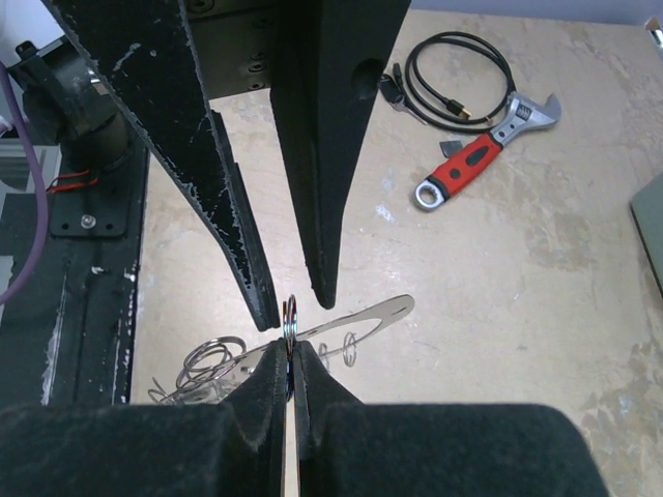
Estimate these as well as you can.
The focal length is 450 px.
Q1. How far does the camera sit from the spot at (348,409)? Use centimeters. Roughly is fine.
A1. It's roughly 4 centimeters from the lens.

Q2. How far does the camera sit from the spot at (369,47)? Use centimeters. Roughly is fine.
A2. It's roughly 9 centimeters from the lens.

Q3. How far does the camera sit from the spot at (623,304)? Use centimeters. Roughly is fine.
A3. It's roughly 50 centimeters from the lens.

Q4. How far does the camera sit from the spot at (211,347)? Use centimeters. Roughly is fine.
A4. It's roughly 40 centimeters from the lens.

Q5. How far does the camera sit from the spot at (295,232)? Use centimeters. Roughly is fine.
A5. It's roughly 46 centimeters from the lens.

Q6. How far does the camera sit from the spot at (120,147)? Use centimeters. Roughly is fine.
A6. It's roughly 43 centimeters from the lens.

